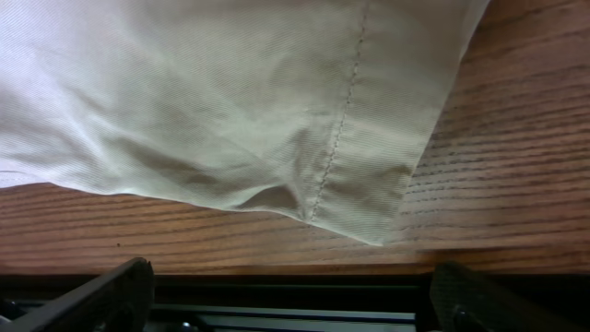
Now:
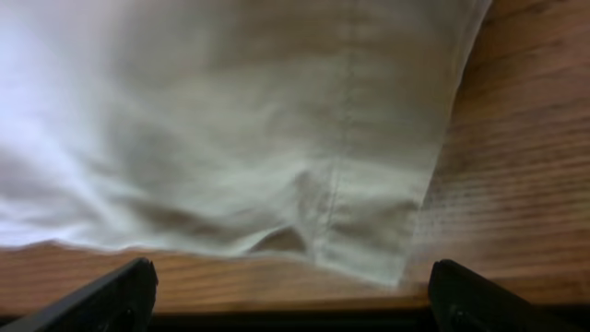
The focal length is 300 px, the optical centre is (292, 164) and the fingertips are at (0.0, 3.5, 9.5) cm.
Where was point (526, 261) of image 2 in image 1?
[530, 229]
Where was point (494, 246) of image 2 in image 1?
[500, 213]
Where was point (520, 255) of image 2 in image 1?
[524, 223]
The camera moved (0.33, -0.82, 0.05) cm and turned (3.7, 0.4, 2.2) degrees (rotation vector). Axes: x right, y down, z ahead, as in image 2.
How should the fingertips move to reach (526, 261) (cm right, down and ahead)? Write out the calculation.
Match in image 1: (530, 229)
Lens distortion: small
Corrected for the turn = (530, 229) rotated by (-3.7, -0.4, -2.2) degrees = (533, 240)
Parallax in y = 240 − 261 = -21 px
Pixels from centre = 240 − 164 = 76 px
Depth = (focal length × move down − pixels from centre × move ahead) ÷ parallax = (300 × (-0.82) − 76 × 0.05) ÷ (-21) = (-246 − 3.8) ÷ (-21) = -249.8 ÷ (-21) = 11.9 cm
Right of the camera = (x − centre x) × depth ÷ focal length = (526 − 292) × 11.9 ÷ 300 = 9.3 cm
Down from the camera = (y − centre y) × depth ÷ focal length = (261 − 164) × 11.9 ÷ 300 = 3.8 cm
From the fingertips = (right, down, depth) − fingertips = (9.3, 3.8, 11.9) − (0.0, 3.5, 9.5) = (9.3, 0.3, 2.4) cm
Is that point where the fingertips would close? no
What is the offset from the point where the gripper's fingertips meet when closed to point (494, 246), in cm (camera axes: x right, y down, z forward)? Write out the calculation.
Match in image 1: (500, 213)
Lens distortion: small
Corrected for the turn = (500, 213) rotated by (-3.7, -0.4, -2.2) degrees = (501, 225)
Parallax in y = 225 − 246 = -21 px
Pixels from centre = 225 − 164 = 61 px
Depth = (focal length × move down − pixels from centre × move ahead) ÷ parallax = (300 × (-0.82) − 61 × 0.05) ÷ (-21) = (-246 − 3.05) ÷ (-21) = -249.05 ÷ (-21) = 11.9 cm
Right of the camera = (x − centre x) × depth ÷ focal length = (494 − 292) × 11.9 ÷ 300 = 8.0 cm
Down from the camera = (y − centre y) × depth ÷ focal length = (246 − 164) × 11.9 ÷ 300 = 3.3 cm
From the fingertips = (right, down, depth) − fingertips = (8.0, 3.3, 11.9) − (0.0, 3.5, 9.5) = (8.0, -0.2, 2.4) cm
Is that point where the fingertips would close? no
